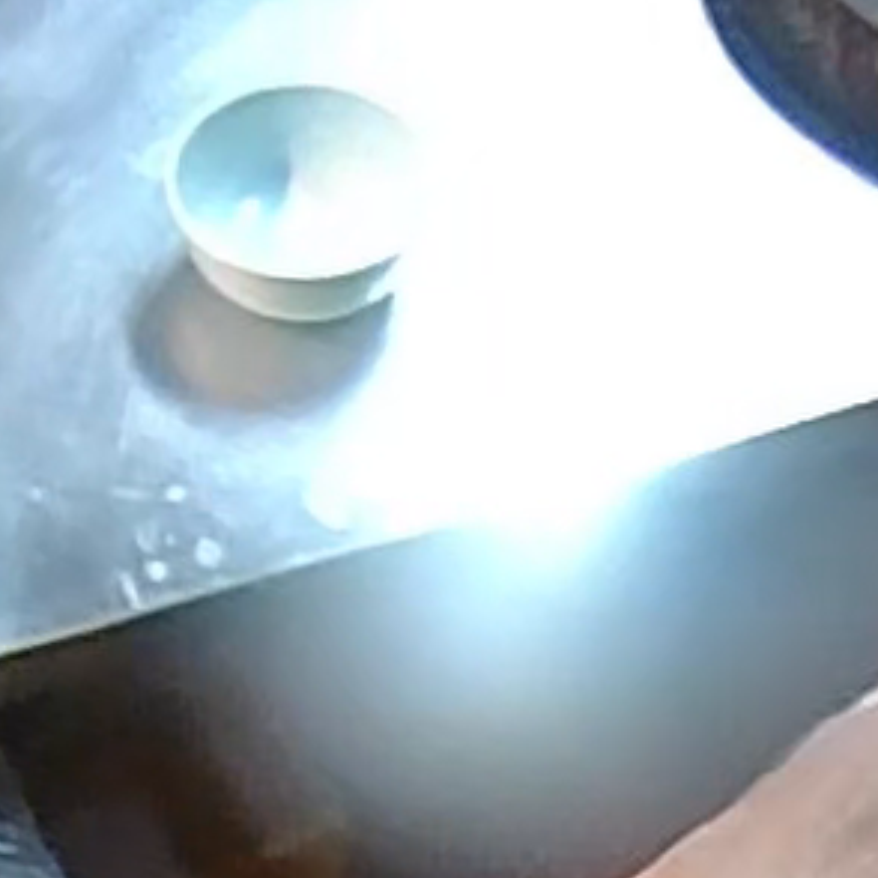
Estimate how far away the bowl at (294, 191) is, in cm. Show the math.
Opposite edges: (165, 191), (422, 191)
Real span: about 9.8 cm
Span in the image = 422 - 165 = 257 px
Focal length: about 1990 px
Depth = focal length * real span / span in the image = 1990 * 9.8 / 257 = 75.9 cm
